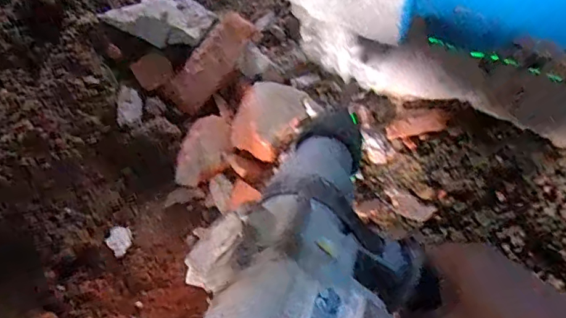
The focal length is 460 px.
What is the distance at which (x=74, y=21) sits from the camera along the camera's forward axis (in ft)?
1.90

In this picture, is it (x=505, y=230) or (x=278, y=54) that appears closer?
(x=505, y=230)

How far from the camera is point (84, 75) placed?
1.837 ft

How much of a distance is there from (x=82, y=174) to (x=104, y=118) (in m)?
0.07

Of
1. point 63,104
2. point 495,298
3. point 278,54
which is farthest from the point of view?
point 278,54

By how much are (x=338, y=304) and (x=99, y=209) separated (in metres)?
0.38

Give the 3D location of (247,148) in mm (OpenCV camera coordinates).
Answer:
(-40, -11, 523)

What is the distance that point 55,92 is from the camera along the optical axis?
21.76 inches

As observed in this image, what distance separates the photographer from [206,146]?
0.53 metres

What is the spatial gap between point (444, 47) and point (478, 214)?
17.5 cm

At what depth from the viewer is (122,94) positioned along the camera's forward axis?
1.863ft

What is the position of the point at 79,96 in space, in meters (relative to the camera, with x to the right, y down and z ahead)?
(-0.242, -0.075, 0.553)

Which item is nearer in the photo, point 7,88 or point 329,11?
point 329,11

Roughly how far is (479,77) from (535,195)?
0.477 ft

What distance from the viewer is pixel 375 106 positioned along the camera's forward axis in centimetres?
55.7

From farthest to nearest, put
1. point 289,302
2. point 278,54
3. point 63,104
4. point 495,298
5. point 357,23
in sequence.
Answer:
point 278,54 > point 63,104 > point 357,23 > point 495,298 > point 289,302

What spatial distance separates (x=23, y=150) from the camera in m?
0.52

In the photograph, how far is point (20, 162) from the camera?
520 millimetres

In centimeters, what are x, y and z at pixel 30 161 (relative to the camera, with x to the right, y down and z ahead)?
(-28.4, 0.3, 52.2)

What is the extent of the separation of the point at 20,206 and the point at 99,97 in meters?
0.15

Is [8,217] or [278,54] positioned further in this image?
[278,54]

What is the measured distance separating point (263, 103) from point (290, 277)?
30.7cm

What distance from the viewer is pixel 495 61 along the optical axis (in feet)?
1.38
